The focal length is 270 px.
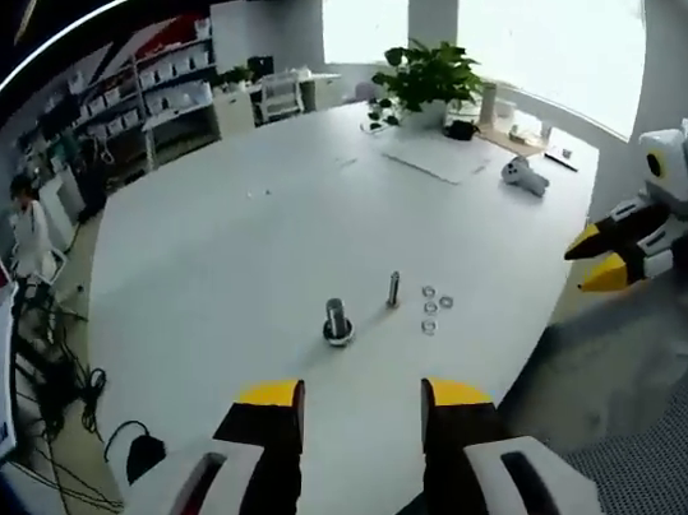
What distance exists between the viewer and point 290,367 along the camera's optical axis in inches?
11.81

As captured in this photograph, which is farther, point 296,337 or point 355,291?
point 355,291

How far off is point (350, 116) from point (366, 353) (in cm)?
102.9

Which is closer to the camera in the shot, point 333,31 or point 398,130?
point 398,130

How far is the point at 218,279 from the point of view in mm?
408

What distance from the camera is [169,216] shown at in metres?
0.569

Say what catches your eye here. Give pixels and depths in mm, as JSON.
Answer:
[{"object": "paper sheet", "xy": [434, 156], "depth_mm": 718}, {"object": "white table", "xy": [253, 232], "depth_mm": 491}, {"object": "white controller", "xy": [523, 177], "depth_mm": 573}, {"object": "potted plant", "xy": [425, 77], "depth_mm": 792}, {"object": "thin threaded stud", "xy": [393, 288], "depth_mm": 335}]

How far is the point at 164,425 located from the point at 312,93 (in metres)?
3.698

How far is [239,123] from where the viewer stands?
271.3 centimetres

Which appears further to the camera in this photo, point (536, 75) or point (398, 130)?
point (536, 75)

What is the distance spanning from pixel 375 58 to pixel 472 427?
13.632 feet

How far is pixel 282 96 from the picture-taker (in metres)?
2.869

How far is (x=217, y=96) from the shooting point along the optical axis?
2.649 meters

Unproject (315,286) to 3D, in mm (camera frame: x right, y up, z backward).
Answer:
(-41, -41, -390)

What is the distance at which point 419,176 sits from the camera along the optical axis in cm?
62.1

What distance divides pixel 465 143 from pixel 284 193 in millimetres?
644

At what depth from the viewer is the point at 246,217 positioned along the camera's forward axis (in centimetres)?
53.1

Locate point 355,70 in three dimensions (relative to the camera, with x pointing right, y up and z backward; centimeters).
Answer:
(13.8, 285.1, -342.3)
